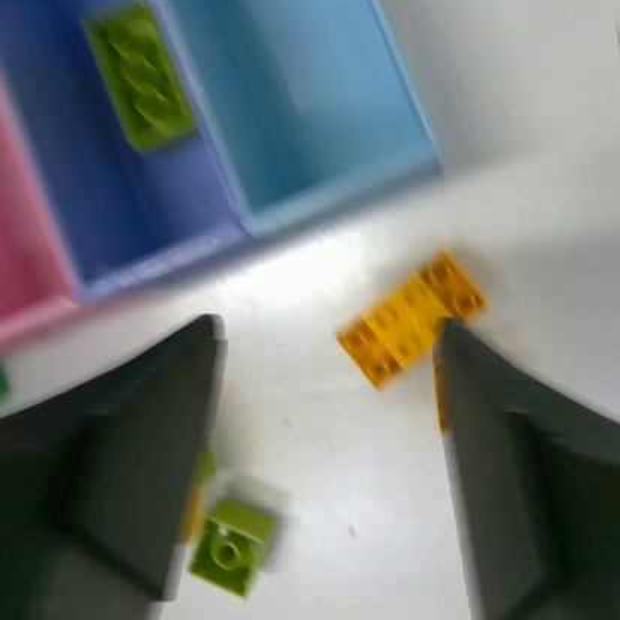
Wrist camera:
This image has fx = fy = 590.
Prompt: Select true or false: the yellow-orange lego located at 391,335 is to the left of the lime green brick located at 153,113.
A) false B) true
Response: A

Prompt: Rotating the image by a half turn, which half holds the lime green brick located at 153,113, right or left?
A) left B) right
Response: B

